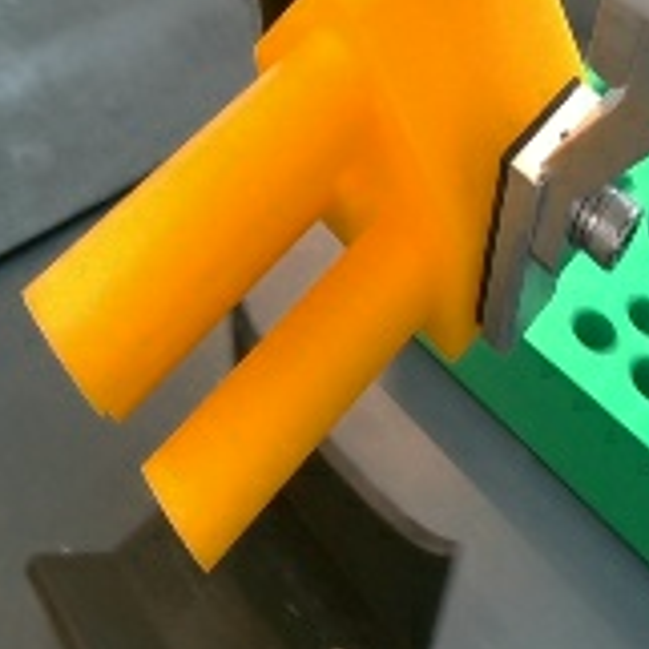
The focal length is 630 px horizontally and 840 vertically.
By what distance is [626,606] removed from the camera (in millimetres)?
275

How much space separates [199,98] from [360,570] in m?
0.285

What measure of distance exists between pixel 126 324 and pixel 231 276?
0.77 inches

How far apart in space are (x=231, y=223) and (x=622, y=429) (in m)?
0.218

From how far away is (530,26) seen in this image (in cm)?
12.9

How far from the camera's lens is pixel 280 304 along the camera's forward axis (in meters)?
0.370

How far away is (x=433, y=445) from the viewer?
32.1 cm

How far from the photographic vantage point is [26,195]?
1.259ft

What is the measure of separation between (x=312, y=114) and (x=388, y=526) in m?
0.141

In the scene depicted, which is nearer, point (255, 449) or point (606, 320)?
point (255, 449)

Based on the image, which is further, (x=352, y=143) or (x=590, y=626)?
(x=590, y=626)

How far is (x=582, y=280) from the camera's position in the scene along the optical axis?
1.031 feet

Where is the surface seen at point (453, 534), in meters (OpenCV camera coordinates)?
(0.061, 0.074, 0.294)

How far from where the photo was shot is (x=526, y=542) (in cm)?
29.2

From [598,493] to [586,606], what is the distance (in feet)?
0.134

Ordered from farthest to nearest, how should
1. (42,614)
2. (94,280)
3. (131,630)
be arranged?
1. (42,614)
2. (131,630)
3. (94,280)

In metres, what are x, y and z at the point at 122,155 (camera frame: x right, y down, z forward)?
(-0.129, -0.082, 0.413)

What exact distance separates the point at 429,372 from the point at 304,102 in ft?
0.789

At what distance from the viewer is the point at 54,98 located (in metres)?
0.396

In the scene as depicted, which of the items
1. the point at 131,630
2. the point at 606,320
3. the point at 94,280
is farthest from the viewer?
the point at 606,320

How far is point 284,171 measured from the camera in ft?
0.387

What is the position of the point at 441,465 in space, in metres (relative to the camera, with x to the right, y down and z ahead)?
(0.059, 0.053, 0.314)

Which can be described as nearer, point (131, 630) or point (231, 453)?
point (231, 453)
